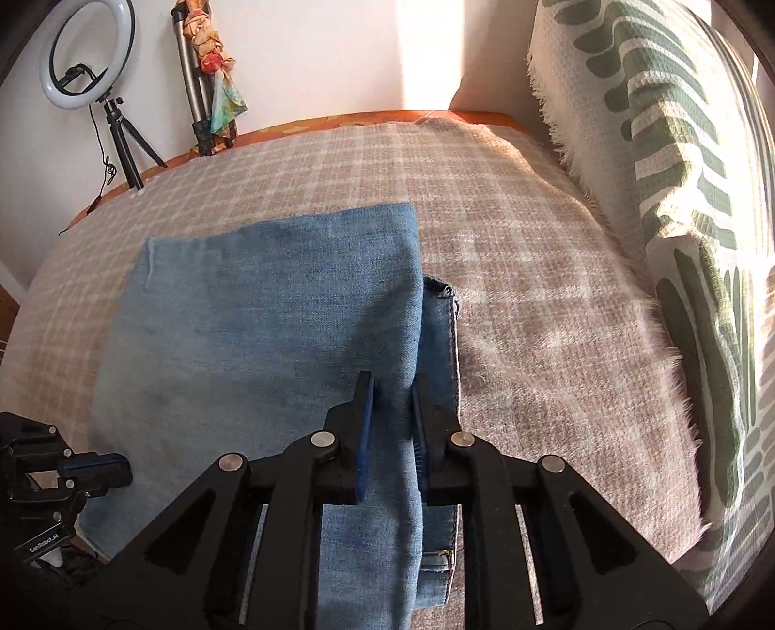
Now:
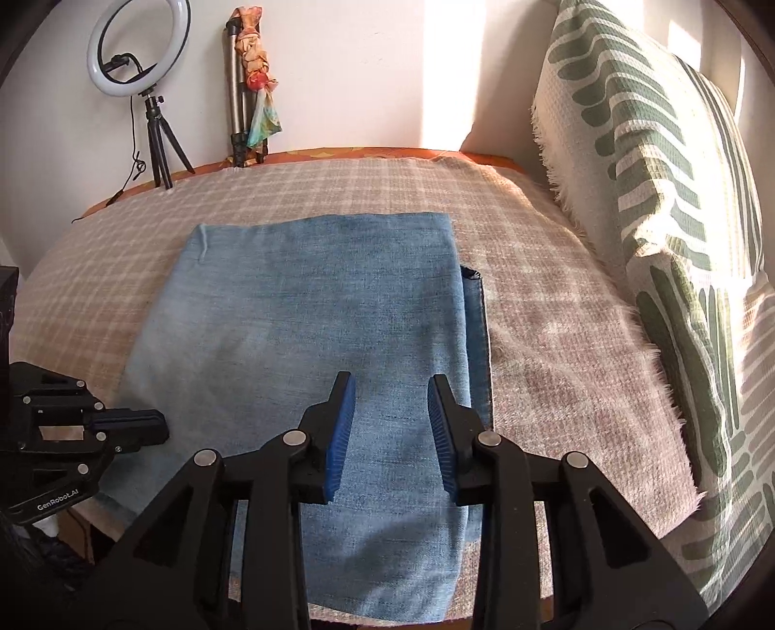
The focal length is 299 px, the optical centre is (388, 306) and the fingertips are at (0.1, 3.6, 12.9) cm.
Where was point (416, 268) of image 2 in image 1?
[364, 293]
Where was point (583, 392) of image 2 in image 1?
[585, 429]
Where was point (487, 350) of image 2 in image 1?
[455, 383]
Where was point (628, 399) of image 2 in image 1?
[640, 426]
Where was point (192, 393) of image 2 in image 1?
[151, 432]
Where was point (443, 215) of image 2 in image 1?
[404, 207]
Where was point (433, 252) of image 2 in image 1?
[387, 268]
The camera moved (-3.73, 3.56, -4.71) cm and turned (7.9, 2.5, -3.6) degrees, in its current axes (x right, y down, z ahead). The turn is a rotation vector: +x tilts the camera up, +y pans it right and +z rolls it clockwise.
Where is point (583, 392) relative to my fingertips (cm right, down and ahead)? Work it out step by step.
In image 1: (585, 429)
Lens distortion: too large to triangulate
Depth ~ 18.0 cm
Right of the camera ~ 14.4 cm
Down from the camera ~ 6.4 cm
From the fingertips = (right, down, depth) - fingertips = (14.4, 6.4, 18.0) - (0.1, 3.6, 12.9) = (14.3, 2.8, 5.1) cm
Would the fingertips close on that exact spot? no
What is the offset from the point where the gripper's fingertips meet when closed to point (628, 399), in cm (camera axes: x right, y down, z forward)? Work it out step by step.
In image 1: (640, 426)
Lens distortion: too large to triangulate
Depth ~ 18.0 cm
Right of the camera ~ 20.0 cm
Down from the camera ~ 7.8 cm
From the fingertips = (right, down, depth) - fingertips = (20.0, 7.8, 18.0) - (0.1, 3.6, 12.9) = (19.9, 4.2, 5.1) cm
Would the fingertips close on that exact spot? no
